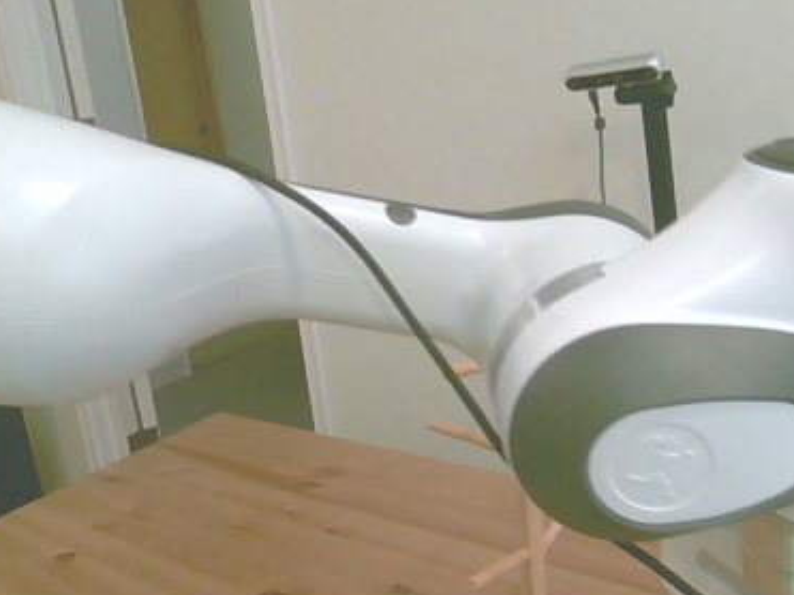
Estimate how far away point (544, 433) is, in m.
0.294
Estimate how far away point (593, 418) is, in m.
0.281
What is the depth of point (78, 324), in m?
0.279
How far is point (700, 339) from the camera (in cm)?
27.8
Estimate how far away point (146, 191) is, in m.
0.292
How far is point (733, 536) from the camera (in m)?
0.396
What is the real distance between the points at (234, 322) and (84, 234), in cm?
9.4
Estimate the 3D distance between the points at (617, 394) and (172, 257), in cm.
16.0
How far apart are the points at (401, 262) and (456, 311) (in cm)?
3.8
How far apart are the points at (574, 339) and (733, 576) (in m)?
0.197
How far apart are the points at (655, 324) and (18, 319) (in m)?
0.212
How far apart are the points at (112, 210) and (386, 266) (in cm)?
14.5
